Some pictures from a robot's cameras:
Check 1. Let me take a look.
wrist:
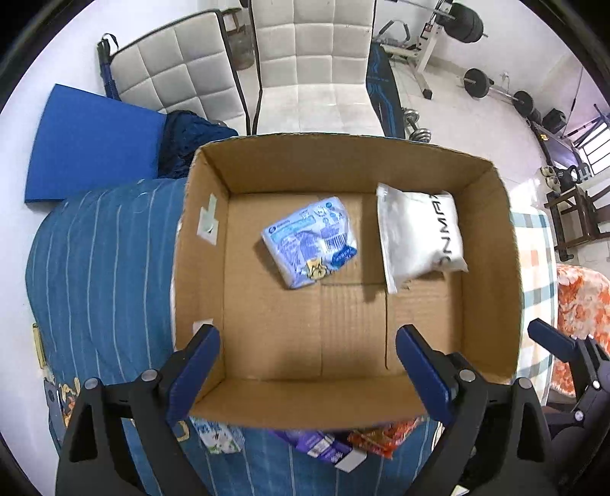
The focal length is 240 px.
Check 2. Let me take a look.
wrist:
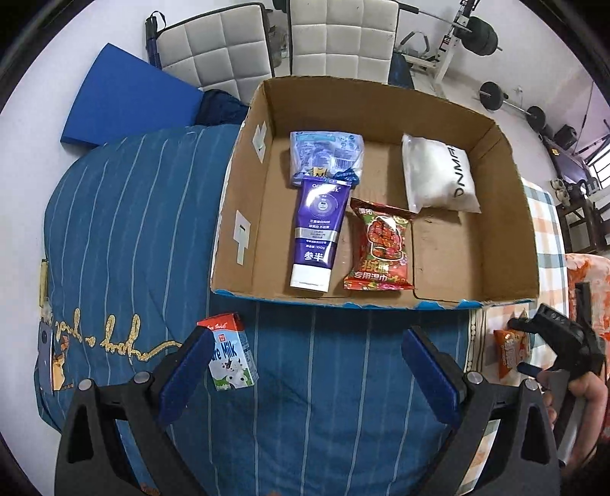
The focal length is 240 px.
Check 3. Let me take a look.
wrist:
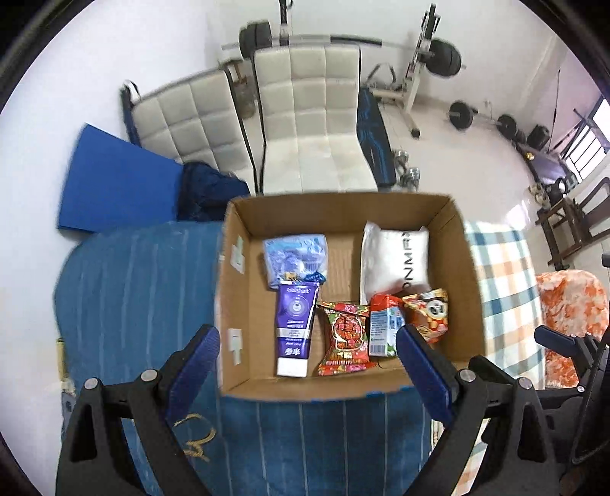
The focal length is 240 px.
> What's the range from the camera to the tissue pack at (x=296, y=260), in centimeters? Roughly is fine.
40 cm.
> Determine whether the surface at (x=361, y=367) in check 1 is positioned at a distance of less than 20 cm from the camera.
No.
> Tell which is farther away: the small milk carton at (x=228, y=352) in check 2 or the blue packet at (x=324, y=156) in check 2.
The blue packet.
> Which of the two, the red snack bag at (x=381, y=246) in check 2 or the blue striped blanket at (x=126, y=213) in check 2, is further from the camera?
The blue striped blanket.
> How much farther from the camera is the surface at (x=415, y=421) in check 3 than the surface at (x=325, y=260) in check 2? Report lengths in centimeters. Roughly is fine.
5 cm.
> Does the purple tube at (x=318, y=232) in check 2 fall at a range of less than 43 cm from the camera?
Yes.
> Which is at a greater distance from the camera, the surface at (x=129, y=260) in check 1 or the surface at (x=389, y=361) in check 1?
The surface at (x=129, y=260) in check 1.
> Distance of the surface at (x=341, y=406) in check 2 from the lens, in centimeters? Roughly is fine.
29 cm.
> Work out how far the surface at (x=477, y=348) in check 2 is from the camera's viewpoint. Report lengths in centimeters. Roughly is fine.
30 cm.
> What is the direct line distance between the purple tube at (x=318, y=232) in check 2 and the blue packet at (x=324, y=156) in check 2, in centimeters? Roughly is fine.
12 cm.
